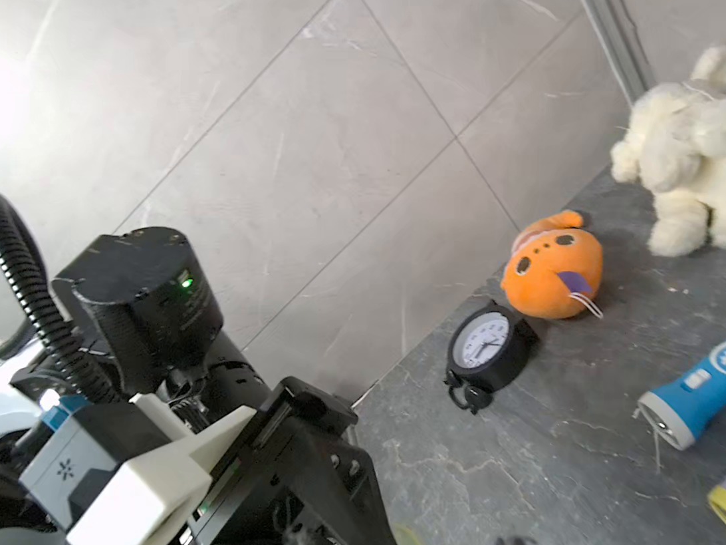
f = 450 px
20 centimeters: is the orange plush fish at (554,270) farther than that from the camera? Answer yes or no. Yes
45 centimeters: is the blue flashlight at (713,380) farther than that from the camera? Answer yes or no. No
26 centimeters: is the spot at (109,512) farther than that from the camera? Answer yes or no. No
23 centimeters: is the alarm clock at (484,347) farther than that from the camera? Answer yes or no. Yes
